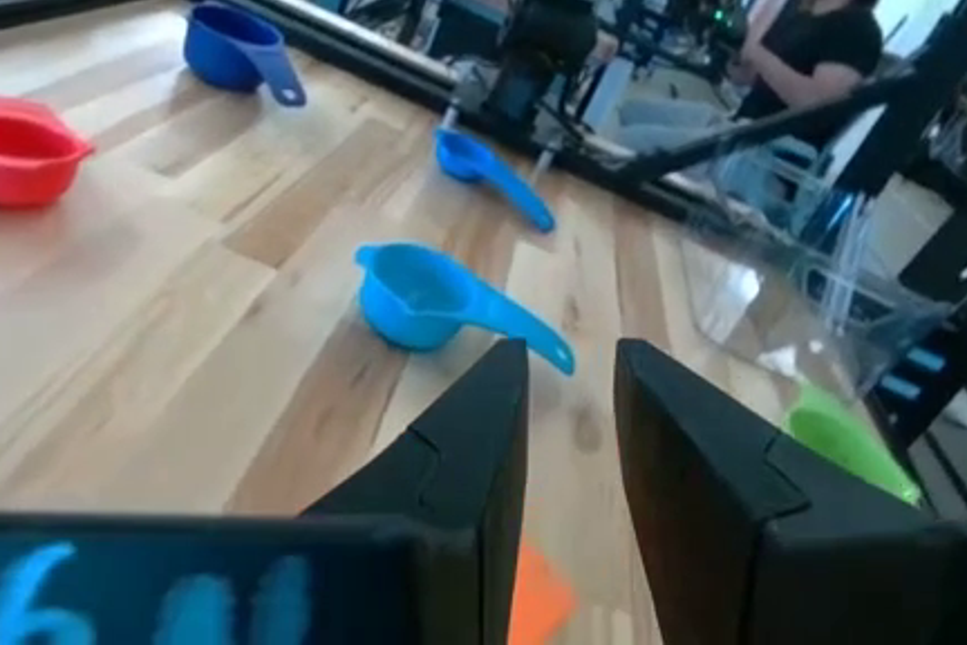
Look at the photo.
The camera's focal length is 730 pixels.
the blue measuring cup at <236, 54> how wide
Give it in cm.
About 8.7 centimeters
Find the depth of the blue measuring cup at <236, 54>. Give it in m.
About 0.569 meters
